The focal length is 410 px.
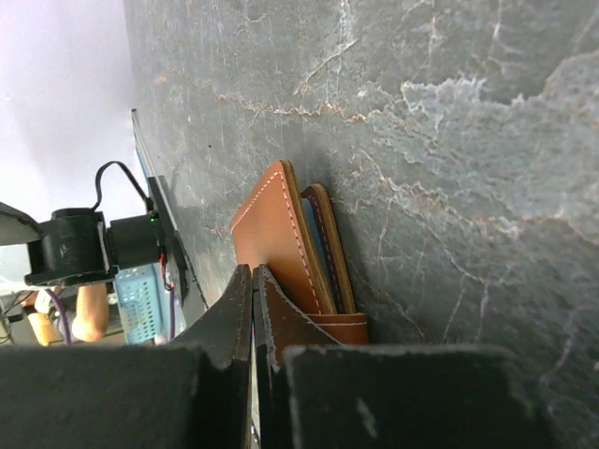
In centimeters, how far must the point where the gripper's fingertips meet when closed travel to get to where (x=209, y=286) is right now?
17.9

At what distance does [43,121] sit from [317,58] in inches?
27.37

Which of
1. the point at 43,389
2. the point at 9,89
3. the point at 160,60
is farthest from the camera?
the point at 9,89

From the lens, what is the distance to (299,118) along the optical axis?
11.4 centimetres

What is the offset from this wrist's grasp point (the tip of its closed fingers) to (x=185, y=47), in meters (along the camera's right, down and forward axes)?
(-0.047, -0.116, 0.071)

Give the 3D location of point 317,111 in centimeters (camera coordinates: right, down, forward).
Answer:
(0.4, -2.9, 10.5)

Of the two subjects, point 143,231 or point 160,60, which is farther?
point 143,231

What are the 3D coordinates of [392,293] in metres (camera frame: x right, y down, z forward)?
(0.021, 0.016, 0.094)

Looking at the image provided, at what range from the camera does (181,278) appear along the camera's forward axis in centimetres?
42.4

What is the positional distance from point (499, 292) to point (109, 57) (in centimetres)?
71.0

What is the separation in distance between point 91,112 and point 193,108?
531mm

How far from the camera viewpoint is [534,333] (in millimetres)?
64

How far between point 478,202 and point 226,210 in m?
0.162

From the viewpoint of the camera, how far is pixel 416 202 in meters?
0.080

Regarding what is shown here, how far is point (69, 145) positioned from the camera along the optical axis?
2.206ft

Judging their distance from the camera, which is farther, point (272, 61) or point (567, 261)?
point (272, 61)

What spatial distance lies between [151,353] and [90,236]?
0.453 metres

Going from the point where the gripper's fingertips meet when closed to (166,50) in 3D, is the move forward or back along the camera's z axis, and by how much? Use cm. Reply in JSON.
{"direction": "forward", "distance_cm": 12.6}

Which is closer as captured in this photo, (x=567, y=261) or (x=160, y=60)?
(x=567, y=261)

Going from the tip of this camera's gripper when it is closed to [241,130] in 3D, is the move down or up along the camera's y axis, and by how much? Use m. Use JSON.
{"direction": "up", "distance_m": 0.055}

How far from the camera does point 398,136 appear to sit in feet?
0.266

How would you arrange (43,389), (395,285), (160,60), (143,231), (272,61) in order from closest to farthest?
(43,389), (395,285), (272,61), (160,60), (143,231)

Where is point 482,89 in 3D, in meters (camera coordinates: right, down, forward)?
(0.027, -0.020, 0.063)

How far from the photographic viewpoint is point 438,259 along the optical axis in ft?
0.258

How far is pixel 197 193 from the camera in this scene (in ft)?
0.892

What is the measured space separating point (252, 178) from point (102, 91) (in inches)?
24.11

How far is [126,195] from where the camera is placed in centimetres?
78.0
